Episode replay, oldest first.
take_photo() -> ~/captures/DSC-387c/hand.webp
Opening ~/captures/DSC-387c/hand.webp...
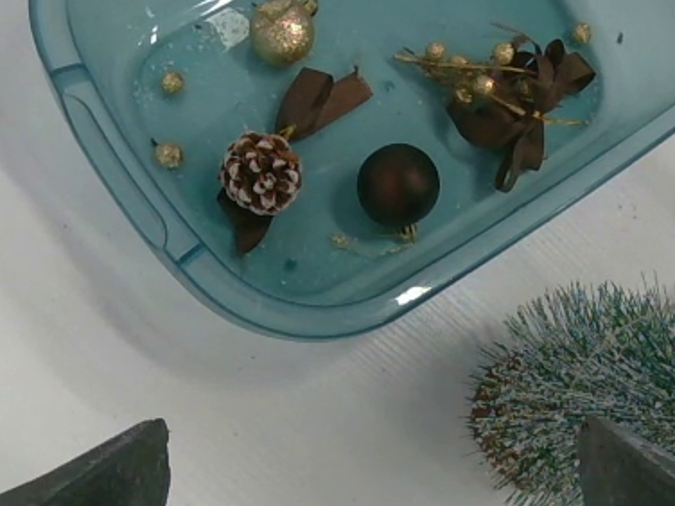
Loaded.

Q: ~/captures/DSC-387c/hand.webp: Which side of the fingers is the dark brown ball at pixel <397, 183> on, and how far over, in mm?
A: right by 13 millimeters
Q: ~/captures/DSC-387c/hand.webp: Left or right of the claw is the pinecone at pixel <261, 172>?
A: left
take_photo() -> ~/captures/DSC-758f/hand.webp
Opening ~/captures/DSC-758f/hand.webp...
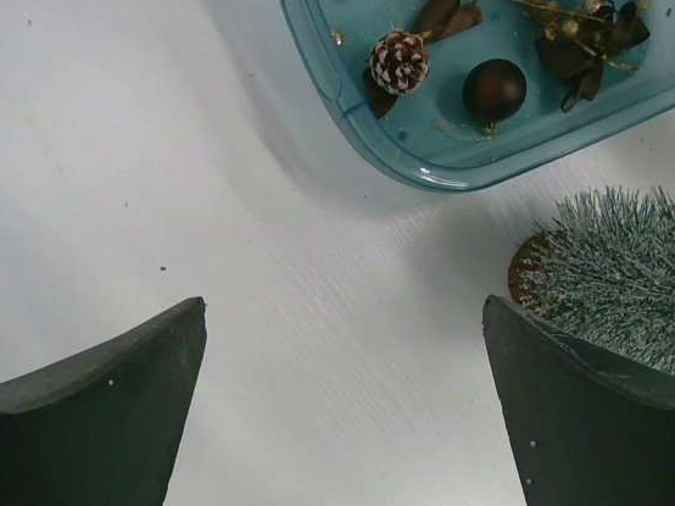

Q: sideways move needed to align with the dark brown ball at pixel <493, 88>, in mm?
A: right by 110 millimeters
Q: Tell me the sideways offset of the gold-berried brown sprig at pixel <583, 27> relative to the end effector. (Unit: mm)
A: right by 191 millimeters
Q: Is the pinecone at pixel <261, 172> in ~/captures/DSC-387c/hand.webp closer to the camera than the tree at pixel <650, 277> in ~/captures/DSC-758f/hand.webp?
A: no
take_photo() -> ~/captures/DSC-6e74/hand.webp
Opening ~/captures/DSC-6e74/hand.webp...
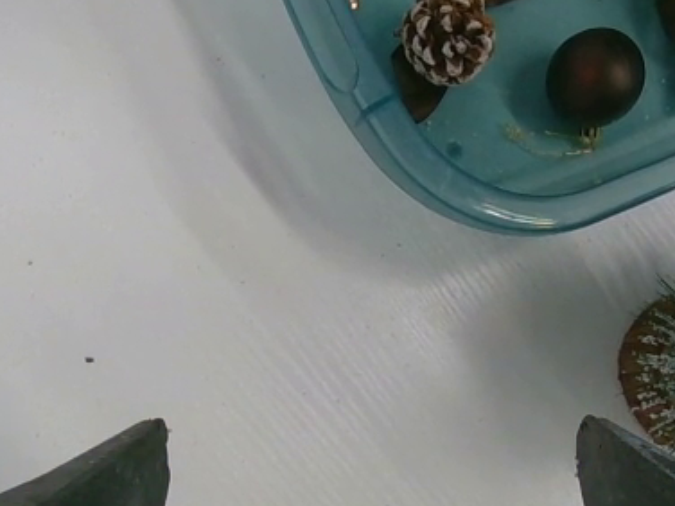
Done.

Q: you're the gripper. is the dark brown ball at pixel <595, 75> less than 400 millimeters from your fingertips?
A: yes
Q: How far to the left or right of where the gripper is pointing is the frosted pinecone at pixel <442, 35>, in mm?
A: right by 32 millimeters
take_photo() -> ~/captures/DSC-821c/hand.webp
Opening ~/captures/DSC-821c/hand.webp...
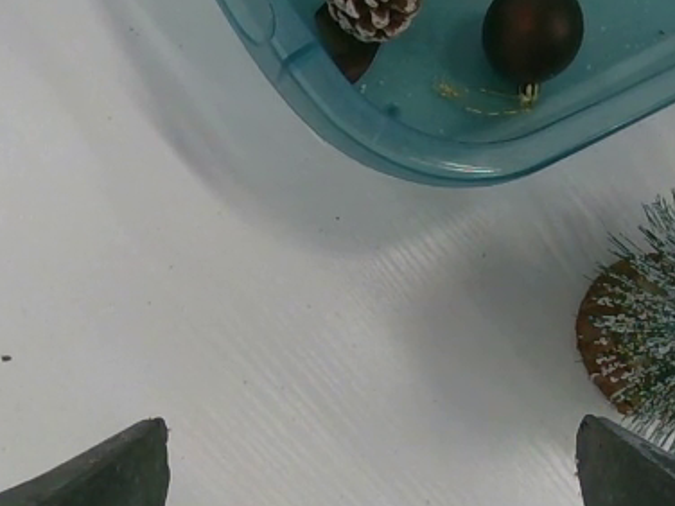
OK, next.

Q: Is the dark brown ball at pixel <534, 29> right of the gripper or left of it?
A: right
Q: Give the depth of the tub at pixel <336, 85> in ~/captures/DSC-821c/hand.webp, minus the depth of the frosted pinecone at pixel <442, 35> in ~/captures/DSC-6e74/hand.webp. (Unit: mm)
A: -75 millimeters
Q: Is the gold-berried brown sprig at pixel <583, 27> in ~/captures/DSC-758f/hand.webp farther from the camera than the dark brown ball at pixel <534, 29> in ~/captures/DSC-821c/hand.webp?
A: yes
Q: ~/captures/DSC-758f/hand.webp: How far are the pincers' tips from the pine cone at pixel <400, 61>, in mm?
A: 250 millimeters
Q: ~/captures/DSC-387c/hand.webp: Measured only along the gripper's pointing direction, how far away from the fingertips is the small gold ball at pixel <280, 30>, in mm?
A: 316 millimeters
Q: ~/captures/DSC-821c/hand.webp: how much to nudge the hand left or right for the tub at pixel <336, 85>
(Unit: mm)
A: left by 13 millimeters
